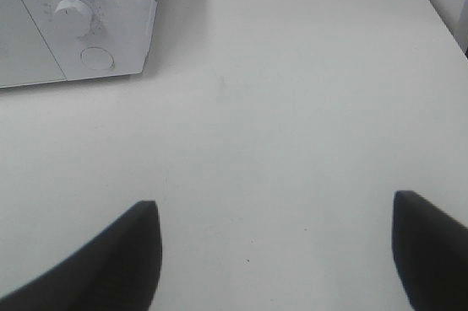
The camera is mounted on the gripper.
How distant is the round button seen at <72, 19> from the gripper fingertips (centimetres)?
41.6
